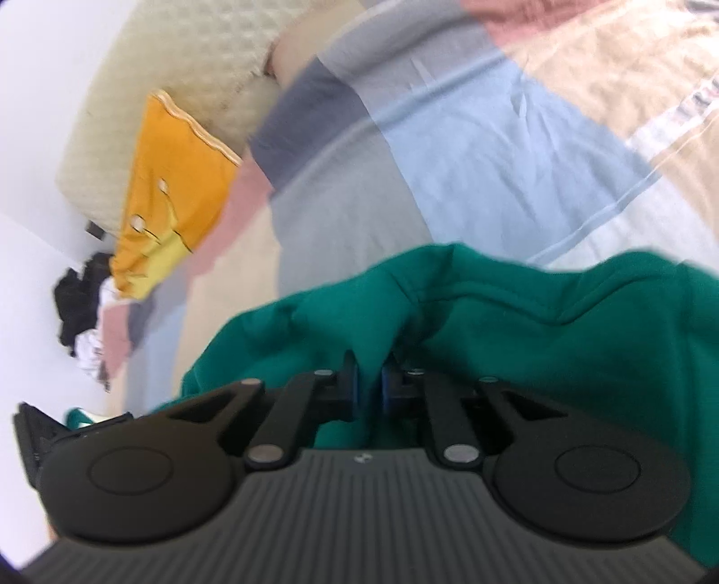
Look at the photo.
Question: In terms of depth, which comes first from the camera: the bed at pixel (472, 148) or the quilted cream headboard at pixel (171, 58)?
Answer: The bed

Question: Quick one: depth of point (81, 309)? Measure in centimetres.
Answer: 93.4cm

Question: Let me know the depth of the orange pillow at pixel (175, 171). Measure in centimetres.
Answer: 61.6cm

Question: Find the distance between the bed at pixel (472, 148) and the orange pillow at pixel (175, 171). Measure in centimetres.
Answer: 63.2cm

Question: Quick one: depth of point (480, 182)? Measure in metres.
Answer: 0.243m

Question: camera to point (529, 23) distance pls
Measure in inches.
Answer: 10.6in

